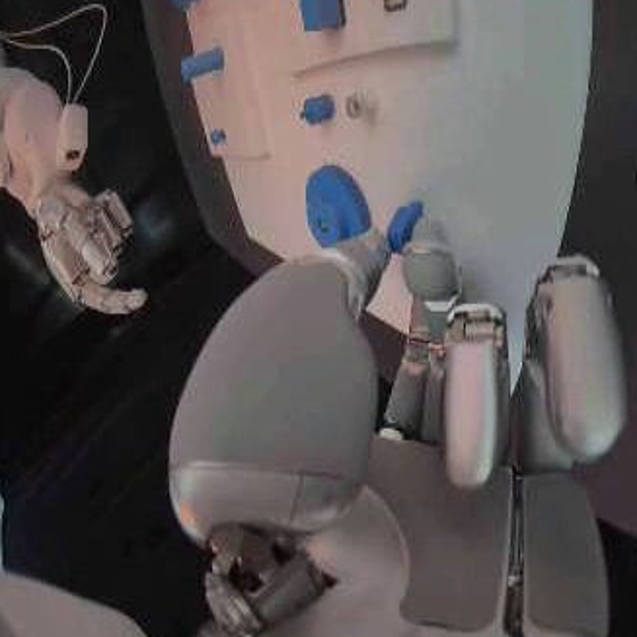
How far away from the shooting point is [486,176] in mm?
93

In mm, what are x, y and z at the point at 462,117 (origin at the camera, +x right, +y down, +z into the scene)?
(60, -70, 87)

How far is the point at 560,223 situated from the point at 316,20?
13.4cm

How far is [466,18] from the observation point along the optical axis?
0.062m

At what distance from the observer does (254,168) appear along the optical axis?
278 mm

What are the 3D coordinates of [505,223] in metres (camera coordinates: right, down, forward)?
(0.085, -0.034, 0.096)

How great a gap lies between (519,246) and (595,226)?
3.7cm

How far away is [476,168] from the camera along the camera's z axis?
0.095 meters

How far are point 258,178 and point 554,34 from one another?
0.286 m

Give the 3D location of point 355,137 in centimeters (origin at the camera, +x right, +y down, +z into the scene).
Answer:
(2.0, -8.9, 14.4)

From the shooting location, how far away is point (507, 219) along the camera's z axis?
0.095 metres

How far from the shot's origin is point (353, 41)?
101 mm

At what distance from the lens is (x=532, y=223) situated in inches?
3.34

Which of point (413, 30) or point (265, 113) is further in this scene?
point (265, 113)

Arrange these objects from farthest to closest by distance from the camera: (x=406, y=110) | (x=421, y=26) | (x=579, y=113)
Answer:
(x=406, y=110)
(x=421, y=26)
(x=579, y=113)

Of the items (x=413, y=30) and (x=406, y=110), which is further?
(x=406, y=110)

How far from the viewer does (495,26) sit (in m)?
0.055

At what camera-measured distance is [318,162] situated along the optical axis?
0.608 feet

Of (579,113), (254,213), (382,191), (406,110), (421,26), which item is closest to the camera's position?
(579,113)

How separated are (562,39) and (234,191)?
1.292ft

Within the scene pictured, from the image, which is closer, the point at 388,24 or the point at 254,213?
the point at 388,24

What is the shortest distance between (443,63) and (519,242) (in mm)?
75

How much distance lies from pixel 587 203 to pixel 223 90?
306 mm
